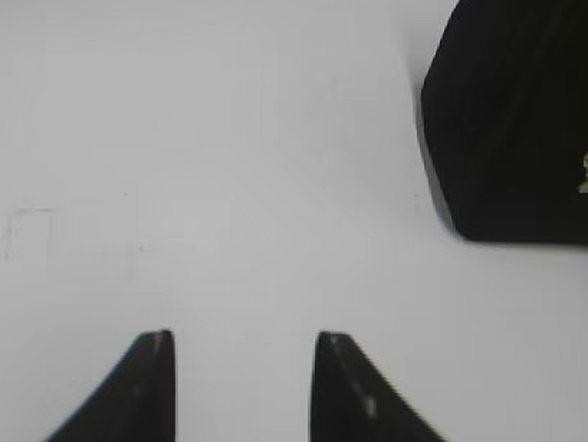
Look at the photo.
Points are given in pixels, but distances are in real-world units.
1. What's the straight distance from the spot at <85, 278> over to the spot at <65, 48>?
roughly 0.198 meters
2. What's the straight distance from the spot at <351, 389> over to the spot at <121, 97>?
roughly 0.391 meters
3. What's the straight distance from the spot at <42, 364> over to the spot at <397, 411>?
roughly 0.274 meters
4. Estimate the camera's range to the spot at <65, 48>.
It's 0.480 meters away.
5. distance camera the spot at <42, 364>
It's about 0.330 meters away.
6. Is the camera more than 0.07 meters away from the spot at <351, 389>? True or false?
True.
